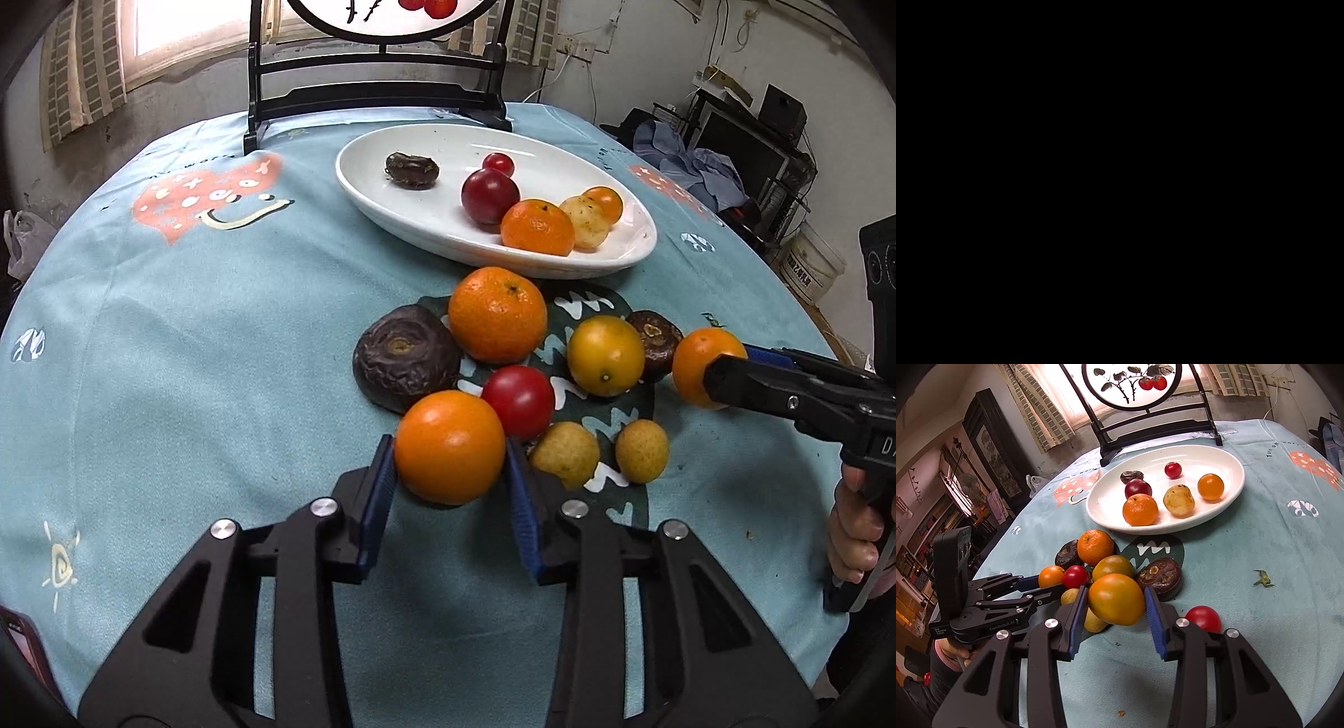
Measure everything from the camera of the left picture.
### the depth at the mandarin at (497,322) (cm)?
approx. 14.0 cm

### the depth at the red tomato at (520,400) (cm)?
approx. 12.3 cm

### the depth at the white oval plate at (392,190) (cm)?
approx. 24.2 cm

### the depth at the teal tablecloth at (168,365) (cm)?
approx. 12.8 cm

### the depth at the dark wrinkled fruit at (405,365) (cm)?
approx. 13.0 cm

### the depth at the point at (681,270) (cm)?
approx. 25.2 cm

